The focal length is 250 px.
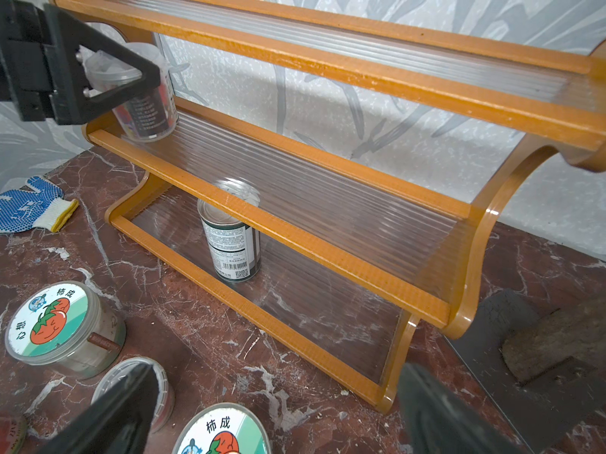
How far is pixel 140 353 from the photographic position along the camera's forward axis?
0.314 meters

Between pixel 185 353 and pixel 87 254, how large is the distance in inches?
9.63

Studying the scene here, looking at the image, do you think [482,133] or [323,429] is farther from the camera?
[482,133]

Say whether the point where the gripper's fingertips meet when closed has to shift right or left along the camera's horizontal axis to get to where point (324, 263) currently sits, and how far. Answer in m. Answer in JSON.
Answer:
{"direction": "right", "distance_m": 0.028}

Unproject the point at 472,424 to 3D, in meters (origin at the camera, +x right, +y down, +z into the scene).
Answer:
(0.042, 0.046, 0.068)

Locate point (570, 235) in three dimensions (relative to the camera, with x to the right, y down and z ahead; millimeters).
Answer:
(482, 15, 519)

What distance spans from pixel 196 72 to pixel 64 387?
27.37 inches

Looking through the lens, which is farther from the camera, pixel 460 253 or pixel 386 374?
pixel 386 374

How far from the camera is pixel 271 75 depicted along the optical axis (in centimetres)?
58.4

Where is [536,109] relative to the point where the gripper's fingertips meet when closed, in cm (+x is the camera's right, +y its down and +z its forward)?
(12.9, -10.8, 5.2)

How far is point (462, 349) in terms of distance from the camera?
36.2 cm

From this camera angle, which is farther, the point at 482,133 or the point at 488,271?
the point at 482,133

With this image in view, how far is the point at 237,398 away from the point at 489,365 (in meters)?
0.323

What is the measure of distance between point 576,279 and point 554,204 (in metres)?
0.127

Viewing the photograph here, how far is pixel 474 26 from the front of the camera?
40.6 centimetres

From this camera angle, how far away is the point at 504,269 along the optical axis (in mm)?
454

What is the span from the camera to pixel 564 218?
51.0cm

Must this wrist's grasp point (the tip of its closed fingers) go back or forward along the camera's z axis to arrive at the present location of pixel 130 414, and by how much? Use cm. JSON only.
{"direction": "back", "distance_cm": 2.1}

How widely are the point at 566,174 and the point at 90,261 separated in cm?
79.6

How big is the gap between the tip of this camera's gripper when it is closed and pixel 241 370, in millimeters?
263

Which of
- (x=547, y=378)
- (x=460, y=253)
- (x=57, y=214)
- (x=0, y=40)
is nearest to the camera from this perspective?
(x=0, y=40)

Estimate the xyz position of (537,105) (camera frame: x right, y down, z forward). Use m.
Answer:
(0.122, -0.060, 0.149)

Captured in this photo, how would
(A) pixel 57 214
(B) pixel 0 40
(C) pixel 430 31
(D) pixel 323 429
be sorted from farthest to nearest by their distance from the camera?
(A) pixel 57 214 → (D) pixel 323 429 → (C) pixel 430 31 → (B) pixel 0 40

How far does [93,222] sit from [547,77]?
0.603m

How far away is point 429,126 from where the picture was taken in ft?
1.680

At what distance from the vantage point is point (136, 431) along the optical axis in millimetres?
77

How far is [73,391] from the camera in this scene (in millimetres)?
282
